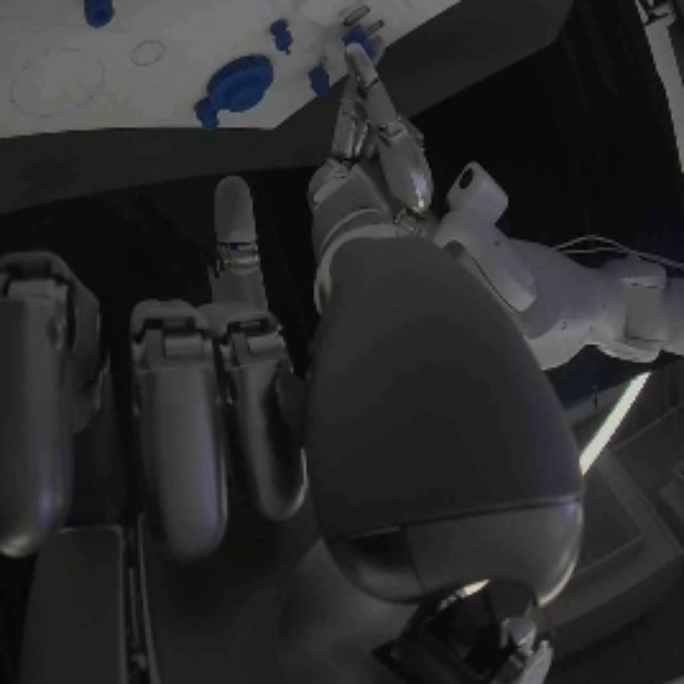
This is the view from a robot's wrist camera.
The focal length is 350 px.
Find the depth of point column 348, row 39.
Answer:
0.253 metres.
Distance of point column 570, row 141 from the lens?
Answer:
1.131 metres.
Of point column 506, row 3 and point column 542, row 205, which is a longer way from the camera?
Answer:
Point column 542, row 205.
